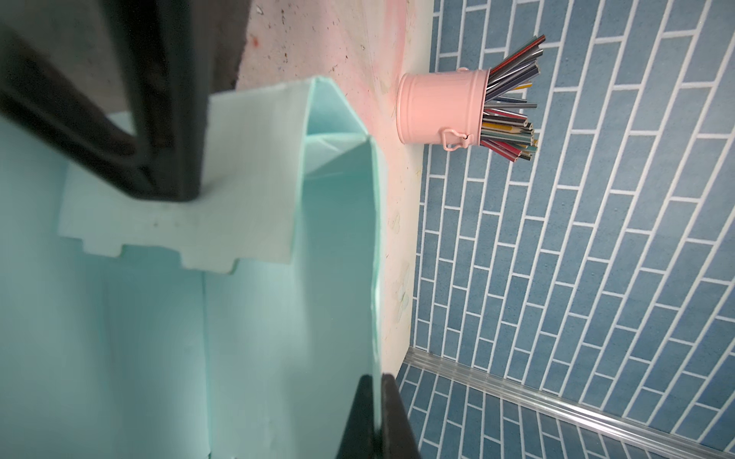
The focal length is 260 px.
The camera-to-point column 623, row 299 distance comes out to 52.5 centimetres.
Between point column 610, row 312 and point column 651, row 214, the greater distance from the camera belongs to point column 610, row 312.
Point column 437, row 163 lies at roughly 58.6 centimetres from the camera.
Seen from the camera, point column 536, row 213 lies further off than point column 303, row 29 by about 34.9 centimetres.
